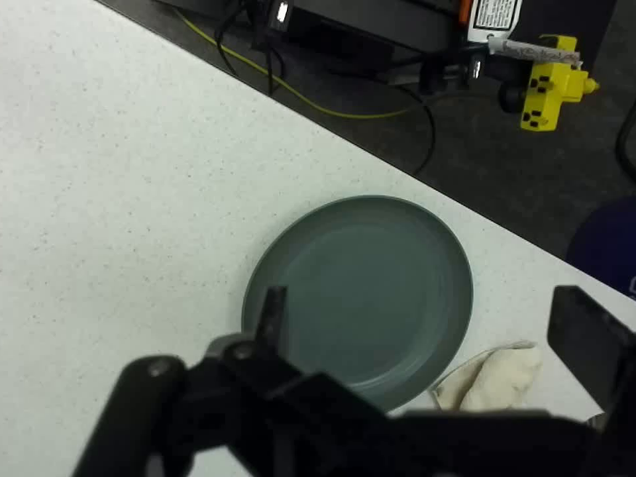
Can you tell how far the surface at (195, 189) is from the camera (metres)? 0.465m
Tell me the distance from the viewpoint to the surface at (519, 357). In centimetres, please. 58.2cm
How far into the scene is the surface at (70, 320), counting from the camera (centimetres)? 47.3cm
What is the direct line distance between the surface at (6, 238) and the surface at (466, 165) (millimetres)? 1231mm
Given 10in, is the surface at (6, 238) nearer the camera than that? no
